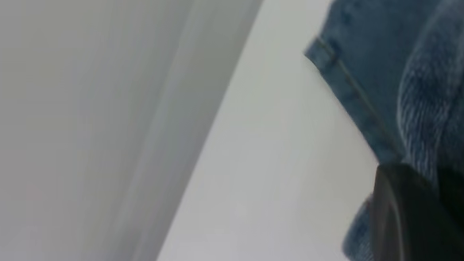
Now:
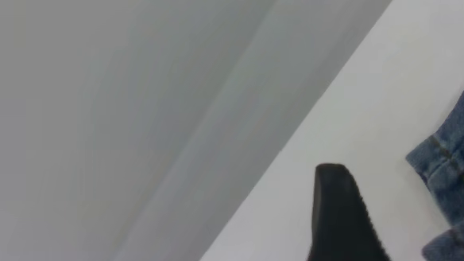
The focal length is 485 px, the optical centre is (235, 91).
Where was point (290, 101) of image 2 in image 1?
[223, 61]
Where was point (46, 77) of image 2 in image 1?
[44, 80]
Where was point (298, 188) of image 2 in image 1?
[240, 117]
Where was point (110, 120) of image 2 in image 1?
[95, 103]
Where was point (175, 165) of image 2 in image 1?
[150, 128]
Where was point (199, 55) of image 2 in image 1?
[150, 42]
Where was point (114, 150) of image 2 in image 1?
[102, 126]
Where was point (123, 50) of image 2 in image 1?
[95, 49]
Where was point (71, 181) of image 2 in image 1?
[74, 156]
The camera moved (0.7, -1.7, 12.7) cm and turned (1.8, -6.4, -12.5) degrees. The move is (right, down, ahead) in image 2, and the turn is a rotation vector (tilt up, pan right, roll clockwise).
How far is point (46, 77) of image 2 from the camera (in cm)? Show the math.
Match in image 1: (44, 80)
Lens distortion: small
With the camera's turn undone = (44, 80) rotated by (-1.8, 6.4, 12.5) degrees = (109, 61)
Disparity in x = 109 - 46 = 63 px
Pixels from centre = 109 - 235 = -126 px
Depth = (focal length * move right - pixels from centre * move ahead) / disparity = (485 * 0.7 - (-126) * 12.7) / 63 = (339.5 - (-1600.2)) / 63 = 1939.7 / 63 = 30.8 cm
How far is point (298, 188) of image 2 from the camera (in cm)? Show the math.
Match in image 1: (240, 117)
Lens distortion: small
With the camera's turn undone = (240, 117) rotated by (-1.8, 6.4, 12.5) degrees = (287, 139)
Disparity in y = 139 - 188 = -49 px
Pixels from centre = 139 - 91 = 48 px
Depth = (focal length * move down - pixels from centre * move ahead) / disparity = (485 * (-1.7) - 48 * 12.7) / (-49) = (-824.5 - 609.6) / (-49) = -1434.1 / (-49) = 29.3 cm
